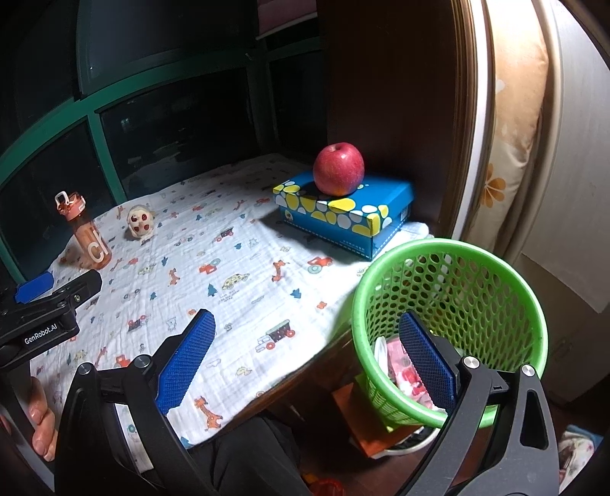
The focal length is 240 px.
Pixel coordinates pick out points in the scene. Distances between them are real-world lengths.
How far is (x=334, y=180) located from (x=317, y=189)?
0.07 m

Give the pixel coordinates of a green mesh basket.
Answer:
[458,263]

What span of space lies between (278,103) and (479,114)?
27.60 inches

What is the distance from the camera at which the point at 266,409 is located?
315 mm

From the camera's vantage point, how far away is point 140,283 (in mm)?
395

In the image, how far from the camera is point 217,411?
0.662ft

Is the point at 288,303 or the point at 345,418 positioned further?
the point at 345,418

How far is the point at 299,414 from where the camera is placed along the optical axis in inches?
15.20

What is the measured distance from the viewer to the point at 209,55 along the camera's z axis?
55.6cm

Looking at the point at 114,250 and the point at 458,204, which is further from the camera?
the point at 114,250

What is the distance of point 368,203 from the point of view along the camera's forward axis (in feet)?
1.13

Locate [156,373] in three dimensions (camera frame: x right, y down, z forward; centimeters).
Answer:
(-5.2, 4.4, 6.1)

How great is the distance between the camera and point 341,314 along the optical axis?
293 millimetres

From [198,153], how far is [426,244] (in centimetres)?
79.6

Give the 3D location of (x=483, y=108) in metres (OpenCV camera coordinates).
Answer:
(0.474, -0.368, 0.411)

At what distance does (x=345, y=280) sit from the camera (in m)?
0.34

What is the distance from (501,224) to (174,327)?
2.806ft

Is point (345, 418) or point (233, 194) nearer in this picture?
point (345, 418)
